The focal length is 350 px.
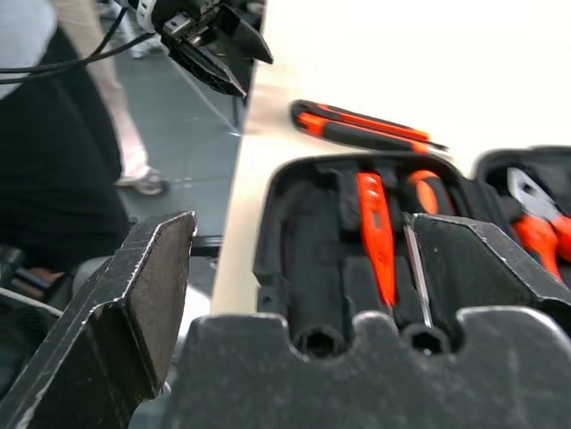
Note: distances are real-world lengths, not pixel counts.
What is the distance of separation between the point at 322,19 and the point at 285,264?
0.437 metres

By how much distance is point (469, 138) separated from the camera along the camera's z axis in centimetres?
32.2

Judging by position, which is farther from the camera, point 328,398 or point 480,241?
point 480,241

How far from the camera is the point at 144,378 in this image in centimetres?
6.7

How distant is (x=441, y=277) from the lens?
86mm

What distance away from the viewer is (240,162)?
12.91 inches

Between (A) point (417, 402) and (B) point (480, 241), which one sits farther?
(B) point (480, 241)

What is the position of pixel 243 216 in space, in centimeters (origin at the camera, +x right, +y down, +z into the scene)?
(-3.2, 0.4, 28.4)

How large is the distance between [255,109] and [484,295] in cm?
34.0

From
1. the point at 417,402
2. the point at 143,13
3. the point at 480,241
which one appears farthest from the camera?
the point at 143,13

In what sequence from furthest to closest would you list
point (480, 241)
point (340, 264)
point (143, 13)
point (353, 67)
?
point (353, 67) > point (143, 13) > point (340, 264) > point (480, 241)

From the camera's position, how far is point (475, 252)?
71mm

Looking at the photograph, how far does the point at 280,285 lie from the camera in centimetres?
20.9

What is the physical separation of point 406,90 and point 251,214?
0.228 m

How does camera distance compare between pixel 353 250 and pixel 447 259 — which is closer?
pixel 447 259

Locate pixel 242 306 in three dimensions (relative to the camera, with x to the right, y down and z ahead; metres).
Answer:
(-0.026, 0.061, 0.231)

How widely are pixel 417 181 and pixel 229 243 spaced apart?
0.475ft

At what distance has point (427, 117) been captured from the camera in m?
0.348

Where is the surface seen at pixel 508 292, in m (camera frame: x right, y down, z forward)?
(0.040, 0.014, 0.062)

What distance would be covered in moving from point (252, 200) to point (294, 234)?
0.057 meters

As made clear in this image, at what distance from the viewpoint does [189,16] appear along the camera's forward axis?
0.316 metres

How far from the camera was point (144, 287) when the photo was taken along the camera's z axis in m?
0.063

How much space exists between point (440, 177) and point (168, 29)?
258mm
